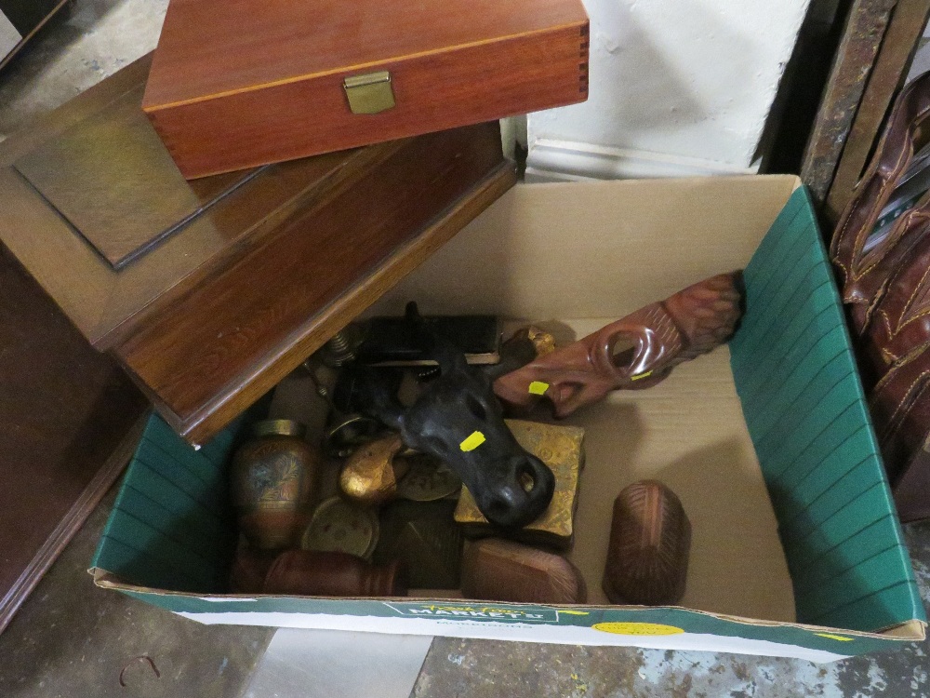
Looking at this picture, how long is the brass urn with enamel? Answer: Roughly 11.3 cm at its longest.
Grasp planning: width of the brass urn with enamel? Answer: It's about 7.1 cm across.
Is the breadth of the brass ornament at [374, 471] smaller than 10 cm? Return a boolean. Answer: True
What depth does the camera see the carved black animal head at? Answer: 70.1 cm, roughly.
